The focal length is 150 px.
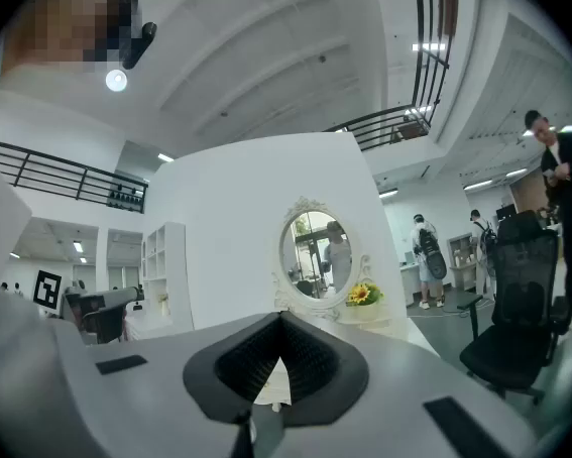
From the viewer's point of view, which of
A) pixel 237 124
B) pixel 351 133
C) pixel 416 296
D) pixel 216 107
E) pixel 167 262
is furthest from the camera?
pixel 237 124

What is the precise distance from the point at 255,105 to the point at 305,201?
4.63 m

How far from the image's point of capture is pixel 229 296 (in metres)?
1.19

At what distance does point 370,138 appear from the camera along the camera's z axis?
97.76 inches

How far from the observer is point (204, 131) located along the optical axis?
414.7 centimetres

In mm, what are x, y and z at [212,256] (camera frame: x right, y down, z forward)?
(-710, 264, 1363)

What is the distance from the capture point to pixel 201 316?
1329 millimetres

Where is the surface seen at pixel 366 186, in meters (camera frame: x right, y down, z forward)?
(0.508, -0.273, 0.891)

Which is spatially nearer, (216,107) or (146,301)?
(146,301)

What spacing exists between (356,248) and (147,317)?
271.1 centimetres

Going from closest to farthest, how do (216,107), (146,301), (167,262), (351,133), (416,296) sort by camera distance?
(351,133) → (167,262) → (146,301) → (416,296) → (216,107)

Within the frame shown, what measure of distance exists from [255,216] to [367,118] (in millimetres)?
3137

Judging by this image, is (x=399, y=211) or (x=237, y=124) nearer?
(x=399, y=211)

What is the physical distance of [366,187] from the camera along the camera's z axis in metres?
0.89

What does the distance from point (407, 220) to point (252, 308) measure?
3.66 meters

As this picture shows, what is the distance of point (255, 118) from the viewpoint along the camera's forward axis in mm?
4243

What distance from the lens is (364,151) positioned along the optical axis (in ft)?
7.73

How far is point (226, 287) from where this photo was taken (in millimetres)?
1216

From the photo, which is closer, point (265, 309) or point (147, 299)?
point (265, 309)

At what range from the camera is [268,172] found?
1.22m

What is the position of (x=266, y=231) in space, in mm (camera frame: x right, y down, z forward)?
(-142, 18, 1120)

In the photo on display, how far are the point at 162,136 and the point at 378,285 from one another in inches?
243.47

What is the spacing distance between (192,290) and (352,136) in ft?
6.84
